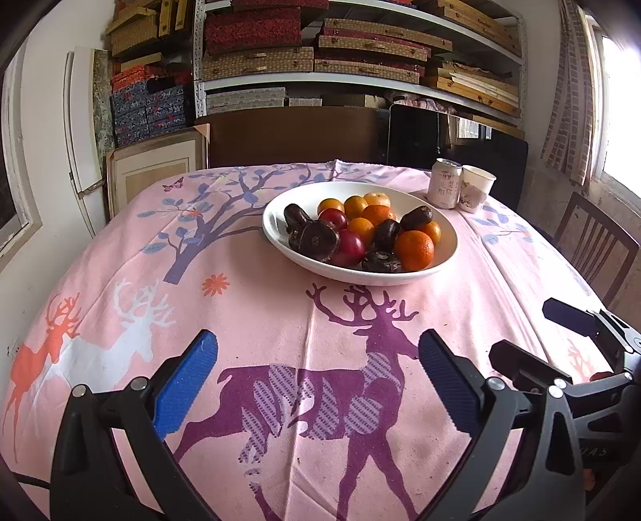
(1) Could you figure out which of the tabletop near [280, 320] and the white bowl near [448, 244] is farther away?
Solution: white bowl
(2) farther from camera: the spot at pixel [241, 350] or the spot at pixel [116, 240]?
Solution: spot at pixel [116, 240]
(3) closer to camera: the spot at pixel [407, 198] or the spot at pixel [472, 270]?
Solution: spot at pixel [472, 270]
